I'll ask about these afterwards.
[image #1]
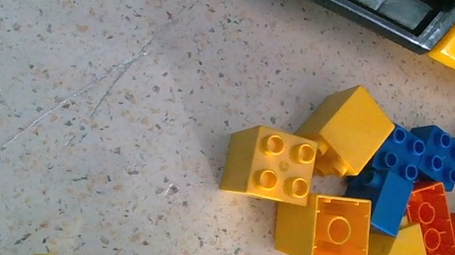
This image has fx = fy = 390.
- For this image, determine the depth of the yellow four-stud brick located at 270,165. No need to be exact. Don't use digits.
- Seventeen centimetres
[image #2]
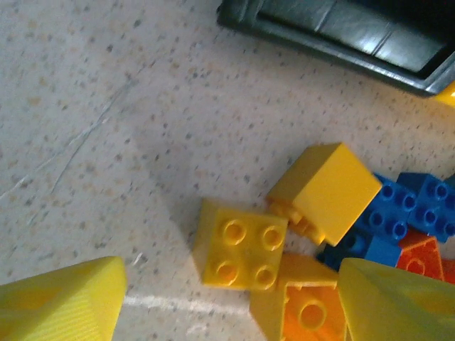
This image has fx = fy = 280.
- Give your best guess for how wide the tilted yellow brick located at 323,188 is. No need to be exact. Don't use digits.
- Four centimetres
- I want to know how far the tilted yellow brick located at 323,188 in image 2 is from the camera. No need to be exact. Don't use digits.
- Thirteen centimetres
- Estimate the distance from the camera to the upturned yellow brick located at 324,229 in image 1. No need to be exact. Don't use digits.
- Eighteen centimetres
